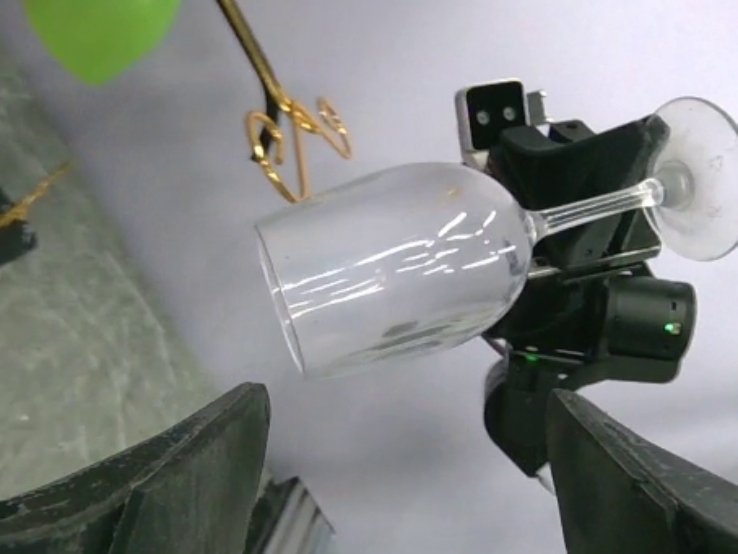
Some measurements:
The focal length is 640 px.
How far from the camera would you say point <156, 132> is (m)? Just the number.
0.730

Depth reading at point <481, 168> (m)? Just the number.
0.405

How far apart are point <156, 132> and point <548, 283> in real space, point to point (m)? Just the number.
0.511

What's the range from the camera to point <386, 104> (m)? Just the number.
0.695

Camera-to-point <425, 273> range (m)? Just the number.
0.215

